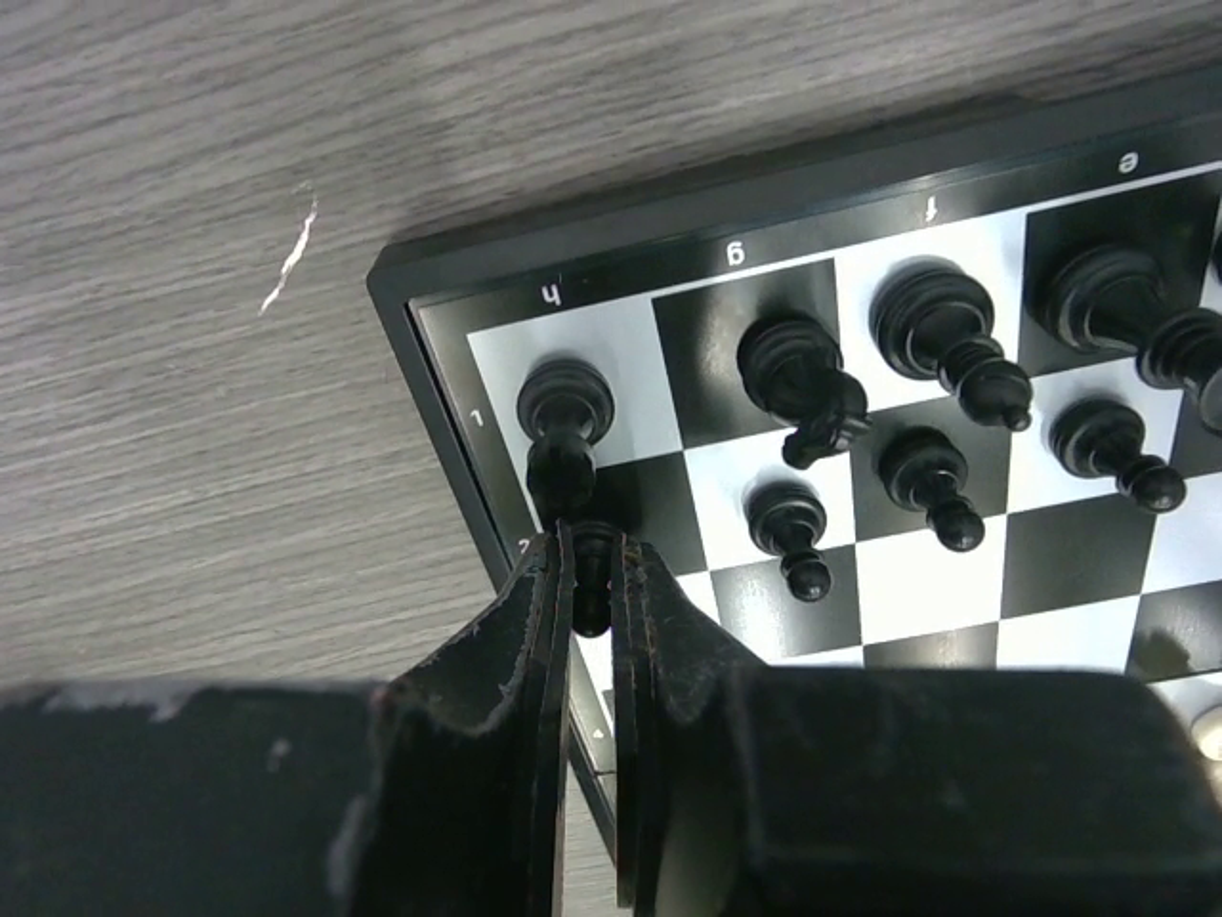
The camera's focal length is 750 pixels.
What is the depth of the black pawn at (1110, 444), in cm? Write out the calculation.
Actual span ~ 2.4 cm
Opposite edges: (1056, 418), (1183, 480)
Span in pixels = sqrt((1183 - 1056)**2 + (480 - 418)**2) = 141 px
Distance = focal length * actual span / span in pixels = 750 * 2.4 / 141 = 12.8 cm
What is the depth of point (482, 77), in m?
0.124
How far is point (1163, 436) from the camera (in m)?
0.146
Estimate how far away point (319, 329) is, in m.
0.147
